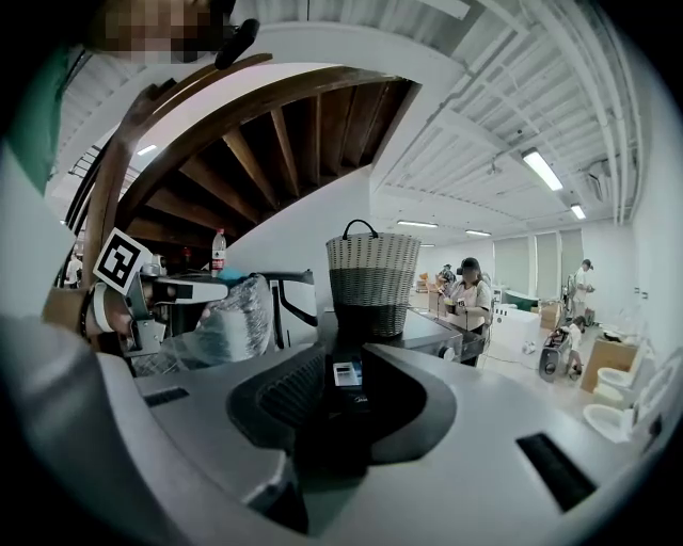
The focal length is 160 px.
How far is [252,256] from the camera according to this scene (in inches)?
68.52

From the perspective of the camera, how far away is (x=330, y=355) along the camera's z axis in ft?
1.669

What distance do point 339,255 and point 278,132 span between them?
0.870 m

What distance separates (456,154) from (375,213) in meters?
2.538

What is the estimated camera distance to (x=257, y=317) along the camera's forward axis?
2.043 feet

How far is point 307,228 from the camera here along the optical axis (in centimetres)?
184.6

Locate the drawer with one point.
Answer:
[347, 373]

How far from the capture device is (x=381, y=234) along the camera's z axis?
1.934 feet

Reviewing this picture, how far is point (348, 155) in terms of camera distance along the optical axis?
167.7cm

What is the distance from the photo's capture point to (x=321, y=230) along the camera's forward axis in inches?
74.07

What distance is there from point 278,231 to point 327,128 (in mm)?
1196

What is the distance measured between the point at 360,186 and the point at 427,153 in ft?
3.328

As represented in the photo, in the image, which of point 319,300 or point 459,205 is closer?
point 319,300

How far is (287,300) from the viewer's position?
4.314ft

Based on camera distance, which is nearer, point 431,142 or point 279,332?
point 279,332

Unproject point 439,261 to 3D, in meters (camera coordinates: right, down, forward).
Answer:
(3.505, -0.247, 5.495)

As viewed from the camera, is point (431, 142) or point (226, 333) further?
point (431, 142)

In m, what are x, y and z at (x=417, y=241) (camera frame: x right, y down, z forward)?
(0.305, -0.113, 0.636)
